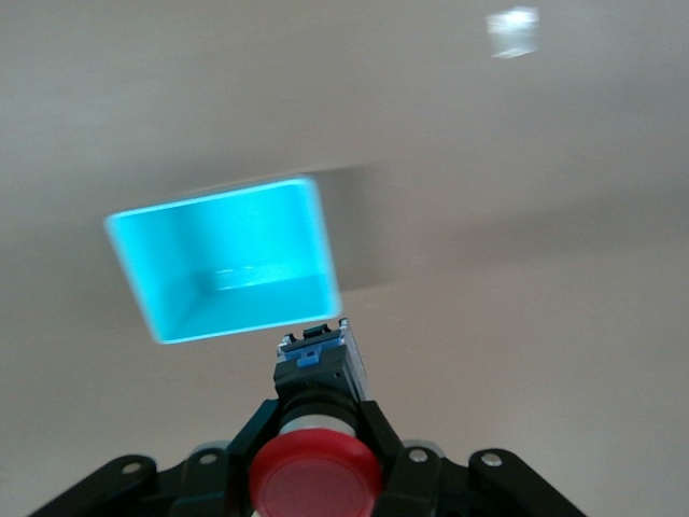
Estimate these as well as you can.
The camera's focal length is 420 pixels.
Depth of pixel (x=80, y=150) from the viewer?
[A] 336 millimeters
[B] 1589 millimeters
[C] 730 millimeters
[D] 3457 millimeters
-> A
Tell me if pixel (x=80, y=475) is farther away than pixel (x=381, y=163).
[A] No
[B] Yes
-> B
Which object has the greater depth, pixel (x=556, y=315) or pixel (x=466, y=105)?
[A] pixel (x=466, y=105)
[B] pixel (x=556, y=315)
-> B
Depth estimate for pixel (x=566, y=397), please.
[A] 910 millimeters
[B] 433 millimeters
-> B
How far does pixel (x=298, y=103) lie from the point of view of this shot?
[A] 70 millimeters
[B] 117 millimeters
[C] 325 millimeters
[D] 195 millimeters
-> C
